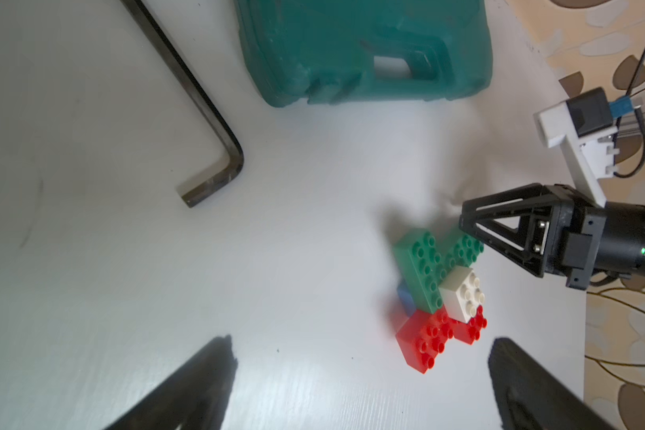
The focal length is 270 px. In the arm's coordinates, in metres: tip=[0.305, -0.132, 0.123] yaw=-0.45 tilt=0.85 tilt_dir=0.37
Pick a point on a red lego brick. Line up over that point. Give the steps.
Red lego brick: pixel (423, 336)
Going straight down, the gripper lands at: (264, 294)
Offset right in the picture ≈ 0.127 m
Offset up in the picture ≈ -0.044 m
Picture right, in the arm's axes = (cos(yaw), sin(yaw)) = (cos(-0.45), sin(-0.45)) = (0.900, -0.435)
Picture up, in the arm's axes = (-sin(yaw), cos(yaw)) = (0.435, 0.900)
Move = offset right × picture right + offset up × picture up = 0.127 × (0.900, -0.435) + (-0.044) × (0.435, 0.900) = (0.095, -0.095) m
Target = tip + move = (0.305, -0.132) + (0.095, -0.095) = (0.400, -0.227) m
Length of the move = √(0.095² + (-0.095)²) = 0.134 m
Already lined up (within 0.02 m)? 0.134 ≥ 0.02, so no
